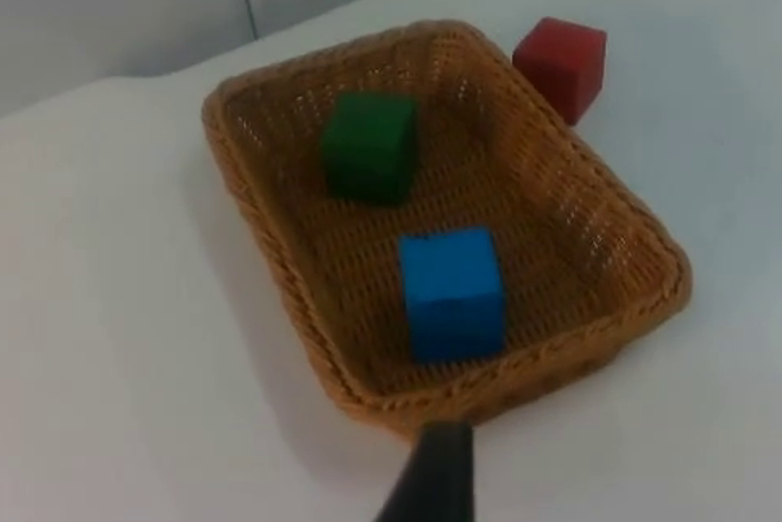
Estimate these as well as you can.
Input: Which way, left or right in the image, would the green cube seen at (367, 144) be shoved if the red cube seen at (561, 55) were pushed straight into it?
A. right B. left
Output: B.
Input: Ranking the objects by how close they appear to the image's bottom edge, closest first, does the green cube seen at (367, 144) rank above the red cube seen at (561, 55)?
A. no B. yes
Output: B.
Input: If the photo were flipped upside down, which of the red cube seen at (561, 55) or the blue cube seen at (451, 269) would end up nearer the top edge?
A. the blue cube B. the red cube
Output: A.
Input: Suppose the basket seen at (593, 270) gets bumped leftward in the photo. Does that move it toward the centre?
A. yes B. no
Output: A.
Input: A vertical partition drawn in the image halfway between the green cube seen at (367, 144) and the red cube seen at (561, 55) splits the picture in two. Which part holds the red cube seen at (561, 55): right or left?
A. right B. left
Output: A.
